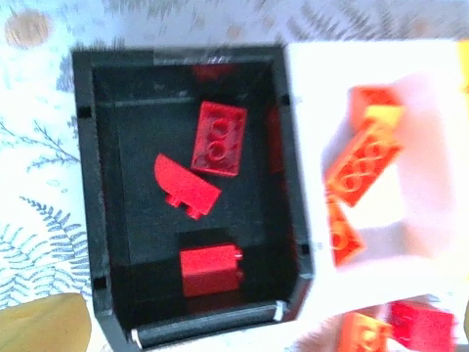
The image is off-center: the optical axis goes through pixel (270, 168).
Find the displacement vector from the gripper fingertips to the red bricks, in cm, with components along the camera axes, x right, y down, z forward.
(-3.9, -5.7, 17.7)
